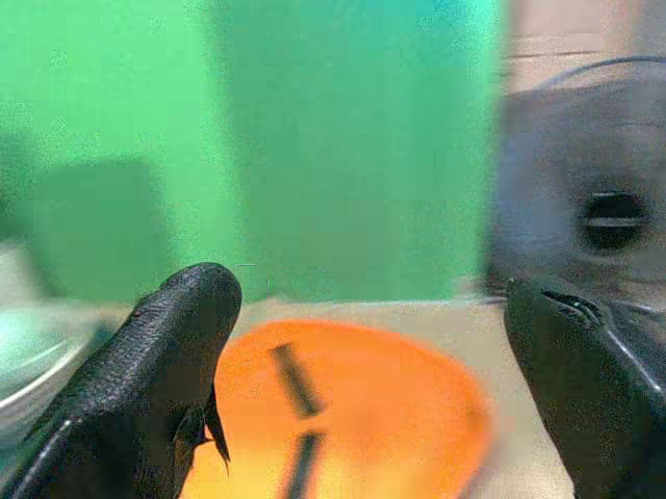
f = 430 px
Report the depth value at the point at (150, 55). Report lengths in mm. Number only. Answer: 391
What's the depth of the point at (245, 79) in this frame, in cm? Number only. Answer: 39.3
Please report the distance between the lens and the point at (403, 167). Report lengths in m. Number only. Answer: 0.414
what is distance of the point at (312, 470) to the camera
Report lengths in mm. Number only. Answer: 288
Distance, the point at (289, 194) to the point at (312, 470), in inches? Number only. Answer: 10.1
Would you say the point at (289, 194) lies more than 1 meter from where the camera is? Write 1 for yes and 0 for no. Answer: 0
